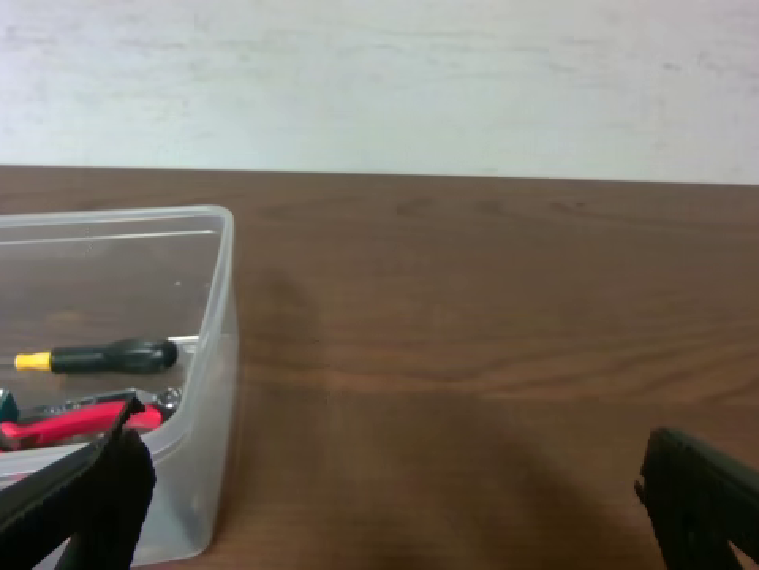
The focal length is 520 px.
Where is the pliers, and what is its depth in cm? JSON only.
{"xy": [11, 436], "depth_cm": 24.7}
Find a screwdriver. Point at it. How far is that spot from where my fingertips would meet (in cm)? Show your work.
Where the fingertips would meet: at (391, 471), depth: about 9.5 cm
Screwdriver: at (135, 355), depth: about 32.7 cm
Ahead = object depth - fingertip depth = 32.7 - 9.5 = 23.2 cm
Right of the fingertips: about -16.4 cm
Down from the fingertips: about 1.2 cm
Straight-line distance = sqrt(ahead^2 + right^2 + down^2) = sqrt(23.2^2 + (-16.4)^2 + 1.2^2) = 28.4 cm
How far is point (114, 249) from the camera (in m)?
0.32
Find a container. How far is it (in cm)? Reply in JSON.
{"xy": [15, 284], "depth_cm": 32.1}
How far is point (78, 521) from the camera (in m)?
0.08
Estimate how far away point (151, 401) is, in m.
0.32
